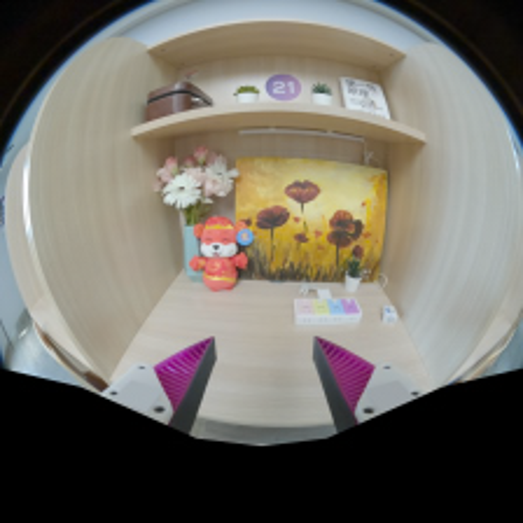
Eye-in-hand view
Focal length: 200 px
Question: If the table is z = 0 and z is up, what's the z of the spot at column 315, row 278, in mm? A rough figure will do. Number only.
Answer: 19

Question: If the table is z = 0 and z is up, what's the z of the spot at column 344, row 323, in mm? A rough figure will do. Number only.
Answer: 0

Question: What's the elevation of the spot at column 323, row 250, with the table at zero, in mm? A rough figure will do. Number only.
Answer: 116

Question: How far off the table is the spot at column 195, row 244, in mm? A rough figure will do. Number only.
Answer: 147

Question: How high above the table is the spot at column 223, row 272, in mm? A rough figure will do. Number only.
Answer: 71

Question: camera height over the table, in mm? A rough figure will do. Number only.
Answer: 388

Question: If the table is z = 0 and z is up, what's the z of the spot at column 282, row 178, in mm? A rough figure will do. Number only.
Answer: 332

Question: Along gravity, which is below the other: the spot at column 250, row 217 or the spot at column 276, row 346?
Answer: spot at column 276, row 346

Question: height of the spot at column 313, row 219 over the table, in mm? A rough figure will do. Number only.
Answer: 211

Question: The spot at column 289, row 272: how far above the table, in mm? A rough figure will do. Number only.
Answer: 38

